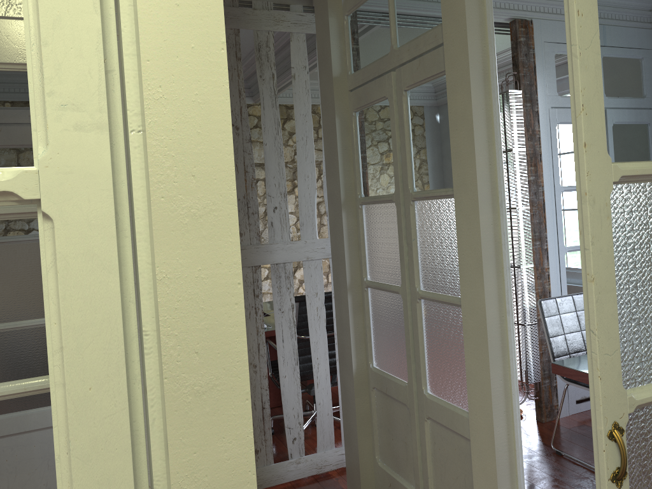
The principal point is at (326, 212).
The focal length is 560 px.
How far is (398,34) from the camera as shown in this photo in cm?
250

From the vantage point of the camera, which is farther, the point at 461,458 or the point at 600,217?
the point at 461,458

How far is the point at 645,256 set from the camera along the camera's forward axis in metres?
1.10

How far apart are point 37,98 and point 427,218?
75.1 inches

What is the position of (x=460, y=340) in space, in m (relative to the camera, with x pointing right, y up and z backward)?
(0.53, -0.51, -2.23)

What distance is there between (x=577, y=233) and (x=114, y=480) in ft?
13.1

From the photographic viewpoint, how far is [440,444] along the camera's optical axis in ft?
7.91

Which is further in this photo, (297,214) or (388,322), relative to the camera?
(297,214)

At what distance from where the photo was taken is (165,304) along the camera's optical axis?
2.11 ft

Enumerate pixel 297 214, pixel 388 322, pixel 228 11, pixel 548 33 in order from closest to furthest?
pixel 388 322 → pixel 228 11 → pixel 548 33 → pixel 297 214

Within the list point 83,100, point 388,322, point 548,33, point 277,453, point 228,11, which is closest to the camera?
point 83,100

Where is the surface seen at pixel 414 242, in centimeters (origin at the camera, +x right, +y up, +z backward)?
(39, -13, -248)

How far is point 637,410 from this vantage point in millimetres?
1077

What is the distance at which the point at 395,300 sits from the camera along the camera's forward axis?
2678 mm

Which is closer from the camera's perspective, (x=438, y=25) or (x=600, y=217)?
(x=600, y=217)

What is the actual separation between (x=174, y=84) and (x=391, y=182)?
2049mm

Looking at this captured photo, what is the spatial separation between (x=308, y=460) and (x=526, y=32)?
3129 millimetres

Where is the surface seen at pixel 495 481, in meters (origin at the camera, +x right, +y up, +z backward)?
(0.58, -0.92, -1.94)

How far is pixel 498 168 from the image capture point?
6.40 feet

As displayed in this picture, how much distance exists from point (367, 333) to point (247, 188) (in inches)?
40.9

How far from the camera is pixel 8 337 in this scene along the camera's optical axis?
8.84ft

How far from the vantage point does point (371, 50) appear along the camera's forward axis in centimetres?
274

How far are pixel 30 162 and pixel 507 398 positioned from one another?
238 cm
